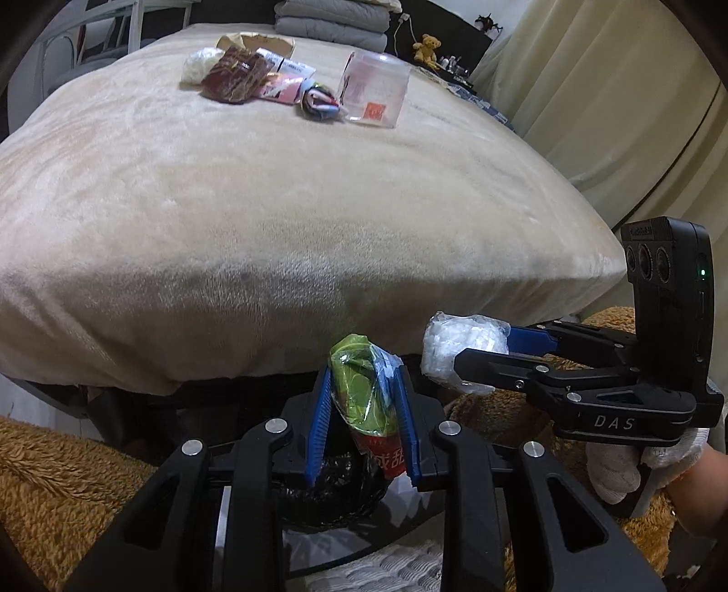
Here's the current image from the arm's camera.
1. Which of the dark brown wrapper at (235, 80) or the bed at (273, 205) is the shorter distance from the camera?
Looking at the dark brown wrapper at (235, 80) and the bed at (273, 205), the camera sits closer to the bed.
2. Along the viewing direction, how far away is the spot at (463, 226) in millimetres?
The range from the camera to the spot at (463, 226) is 211 millimetres.
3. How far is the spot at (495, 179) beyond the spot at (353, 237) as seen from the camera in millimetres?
The depth offset of the spot at (495, 179) relative to the spot at (353, 237) is 138 millimetres.
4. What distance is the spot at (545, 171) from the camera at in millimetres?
Measured from the camera, the spot at (545, 171) is 538 millimetres away.
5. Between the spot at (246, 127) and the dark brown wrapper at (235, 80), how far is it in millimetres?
Straight-line distance, the dark brown wrapper at (235, 80) to the spot at (246, 127): 74 millimetres.
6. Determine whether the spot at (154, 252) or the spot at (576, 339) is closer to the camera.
From the camera's viewpoint, the closer of the spot at (154, 252) and the spot at (576, 339) is the spot at (154, 252).
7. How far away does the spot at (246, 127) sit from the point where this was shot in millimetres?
The spot at (246, 127) has a depth from the camera of 161 millimetres.
